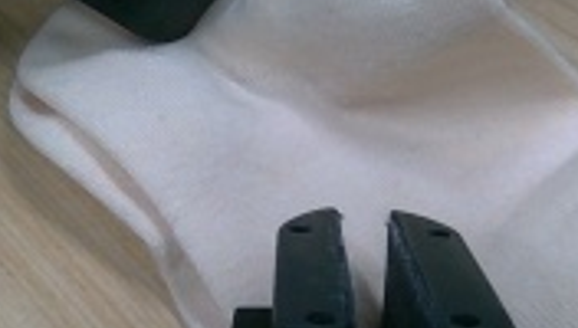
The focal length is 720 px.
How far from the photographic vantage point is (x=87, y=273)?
0.120m

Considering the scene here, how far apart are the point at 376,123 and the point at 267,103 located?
19mm

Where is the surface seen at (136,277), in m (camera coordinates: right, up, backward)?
(-0.024, -0.018, -0.112)

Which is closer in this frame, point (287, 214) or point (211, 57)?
point (287, 214)

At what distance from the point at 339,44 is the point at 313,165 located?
1.9 centimetres

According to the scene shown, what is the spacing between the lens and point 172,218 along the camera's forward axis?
0.102m

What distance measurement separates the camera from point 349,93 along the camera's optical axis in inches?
4.59

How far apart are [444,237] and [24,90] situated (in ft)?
0.265

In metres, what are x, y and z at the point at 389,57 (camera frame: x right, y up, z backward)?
(0.015, 0.016, -0.109)

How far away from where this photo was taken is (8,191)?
5.19 inches

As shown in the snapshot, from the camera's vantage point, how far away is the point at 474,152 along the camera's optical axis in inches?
4.46

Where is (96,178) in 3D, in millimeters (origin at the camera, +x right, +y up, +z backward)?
(-30, -2, -111)

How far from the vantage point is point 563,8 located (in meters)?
0.155

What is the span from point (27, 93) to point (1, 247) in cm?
2.7

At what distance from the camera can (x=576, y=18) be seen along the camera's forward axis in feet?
0.501

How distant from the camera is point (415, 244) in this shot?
3.45 inches

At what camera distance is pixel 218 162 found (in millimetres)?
110

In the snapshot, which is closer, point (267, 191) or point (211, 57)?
point (267, 191)

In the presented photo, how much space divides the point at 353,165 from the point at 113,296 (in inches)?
1.77
